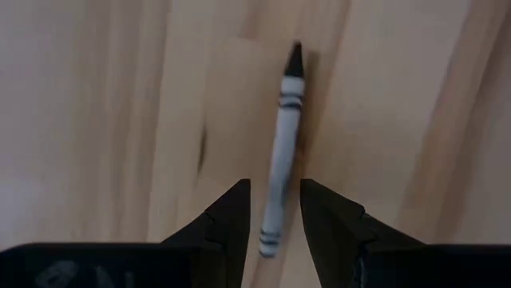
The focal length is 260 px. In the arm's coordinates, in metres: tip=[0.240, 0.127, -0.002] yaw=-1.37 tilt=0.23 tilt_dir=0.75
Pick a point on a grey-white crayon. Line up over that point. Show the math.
Grey-white crayon: pixel (293, 84)
Going straight down, the gripper lands at: (281, 187)
Offset right in the image ≈ 0.005 m
Offset up in the image ≈ 0.044 m
Image right, in the arm's axes = (cos(yaw), sin(yaw)) = (cos(-1.37), sin(-1.37)) = (0.199, -0.980)
Image up, in the arm's axes = (-sin(yaw), cos(yaw)) = (0.980, 0.199)
Move = offset right × image right + offset up × image up = 0.005 × (0.199, -0.980) + 0.044 × (0.980, 0.199) = (0.044, 0.004) m
New position = tip + move = (0.240, 0.127) + (0.044, 0.004) = (0.284, 0.131) m
Distance to move = √(0.044² + 0.004²) = 0.044 m
Lined up already (within 0.02 m)? 0.044 ≥ 0.02, so no
